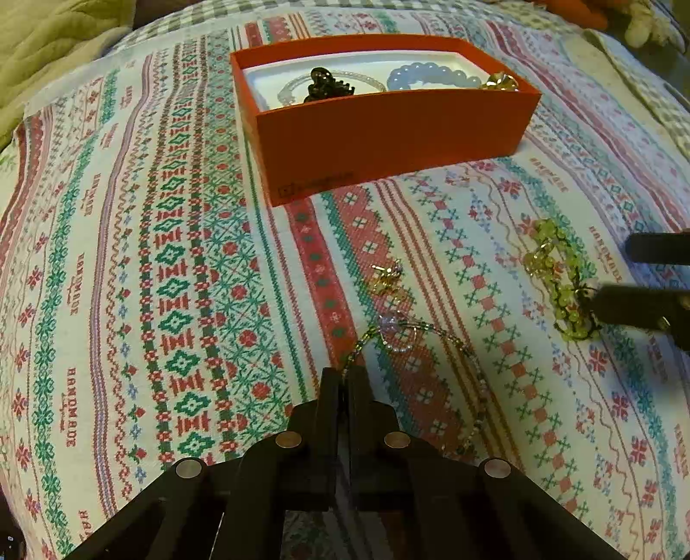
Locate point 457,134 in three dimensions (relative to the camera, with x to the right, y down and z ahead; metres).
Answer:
(0.071, -0.097, 0.168)

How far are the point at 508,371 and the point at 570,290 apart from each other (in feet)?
0.229

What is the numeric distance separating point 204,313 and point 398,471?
0.109 m

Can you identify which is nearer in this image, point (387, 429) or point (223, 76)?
point (387, 429)

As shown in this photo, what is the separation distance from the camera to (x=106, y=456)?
3.83 inches

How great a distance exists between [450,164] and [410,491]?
19.2 centimetres

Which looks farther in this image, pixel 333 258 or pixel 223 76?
pixel 223 76

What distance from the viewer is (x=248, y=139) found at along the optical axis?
0.195 metres

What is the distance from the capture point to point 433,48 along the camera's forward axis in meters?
0.195

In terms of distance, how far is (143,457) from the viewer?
101 millimetres

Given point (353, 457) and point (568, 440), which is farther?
point (568, 440)

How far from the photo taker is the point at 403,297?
0.475ft

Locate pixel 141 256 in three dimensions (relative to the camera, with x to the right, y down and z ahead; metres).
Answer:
(-0.111, -0.018, 0.143)

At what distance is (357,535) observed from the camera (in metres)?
0.093

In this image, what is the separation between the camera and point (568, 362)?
0.418ft

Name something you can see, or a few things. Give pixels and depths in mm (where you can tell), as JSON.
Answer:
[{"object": "patterned bedspread", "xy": [181, 276], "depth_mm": 141}, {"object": "red box", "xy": [388, 142], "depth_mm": 159}, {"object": "thin beaded chain", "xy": [436, 345]}]

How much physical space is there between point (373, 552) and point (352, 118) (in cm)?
19.4

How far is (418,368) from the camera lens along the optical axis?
12.9 cm
